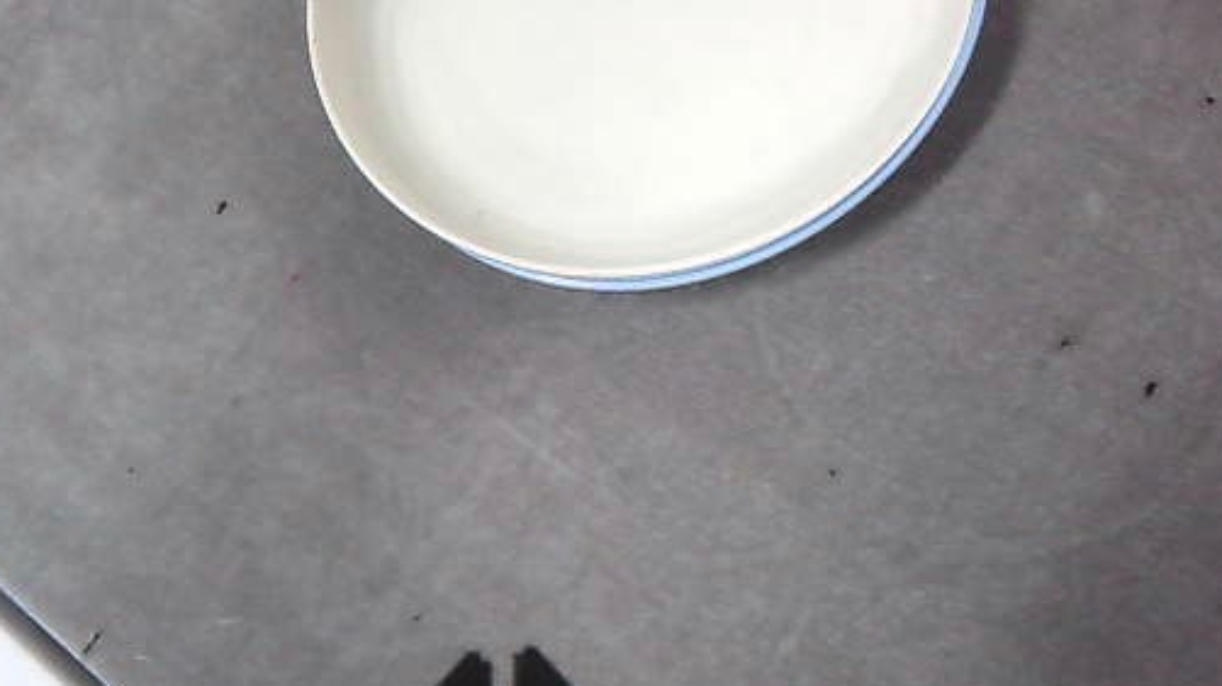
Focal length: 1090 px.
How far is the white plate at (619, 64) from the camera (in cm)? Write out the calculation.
Real size ≈ 19.4 cm
Opposite edges: (315, 66), (962, 66)
Size in the image = 962 - 315 = 647 px
Depth = focal length · real size / size in the image = 1090 · 19.4 / 647 = 32.7 cm
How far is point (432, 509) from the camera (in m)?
0.346
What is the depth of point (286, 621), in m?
0.350
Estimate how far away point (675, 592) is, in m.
0.318
